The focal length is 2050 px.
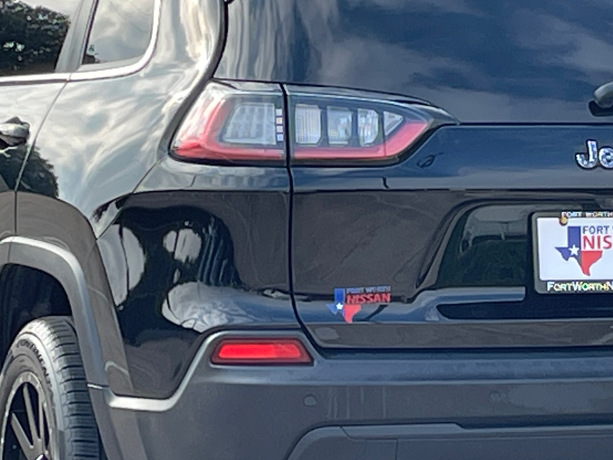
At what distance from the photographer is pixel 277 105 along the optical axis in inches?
155

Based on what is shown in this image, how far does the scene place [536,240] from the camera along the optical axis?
3.99 metres

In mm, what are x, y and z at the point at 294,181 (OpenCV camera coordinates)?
(-23, -92, 3897)

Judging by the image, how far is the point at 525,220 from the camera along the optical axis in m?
3.99

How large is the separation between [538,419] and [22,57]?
170 centimetres

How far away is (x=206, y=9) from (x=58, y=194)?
528 millimetres

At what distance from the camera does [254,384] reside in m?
3.85

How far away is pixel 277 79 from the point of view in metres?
3.98

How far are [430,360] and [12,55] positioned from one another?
1599 mm

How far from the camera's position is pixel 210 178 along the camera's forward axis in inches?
155

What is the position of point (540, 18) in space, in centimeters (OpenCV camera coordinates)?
(47, -43, 415)

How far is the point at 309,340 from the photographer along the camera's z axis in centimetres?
388

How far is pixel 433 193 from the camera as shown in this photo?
393cm

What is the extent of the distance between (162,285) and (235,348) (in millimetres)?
209

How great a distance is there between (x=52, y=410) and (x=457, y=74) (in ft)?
3.62

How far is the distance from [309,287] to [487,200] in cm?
39

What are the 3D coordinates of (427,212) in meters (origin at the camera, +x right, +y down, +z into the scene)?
(0.23, -0.03, 3.92)

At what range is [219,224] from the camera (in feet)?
12.9
